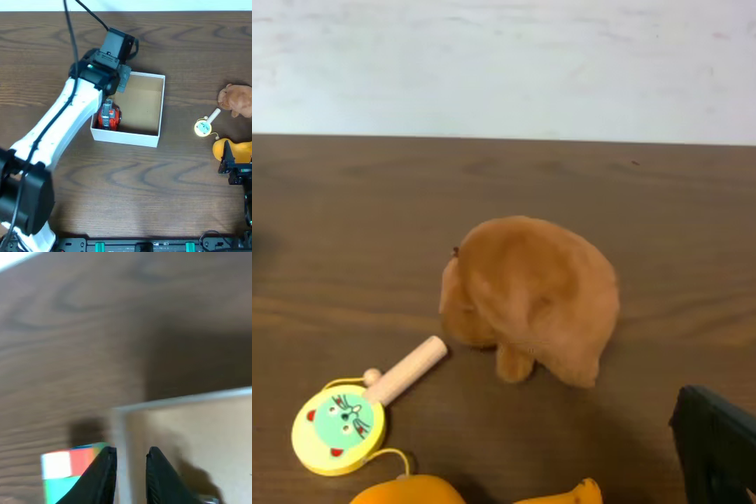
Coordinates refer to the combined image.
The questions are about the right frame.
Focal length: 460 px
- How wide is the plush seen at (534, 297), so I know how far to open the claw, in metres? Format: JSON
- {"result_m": 0.105}
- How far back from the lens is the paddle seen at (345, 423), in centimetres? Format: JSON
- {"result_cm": 24.2}
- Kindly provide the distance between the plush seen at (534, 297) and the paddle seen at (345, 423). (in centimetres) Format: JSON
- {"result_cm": 12.2}
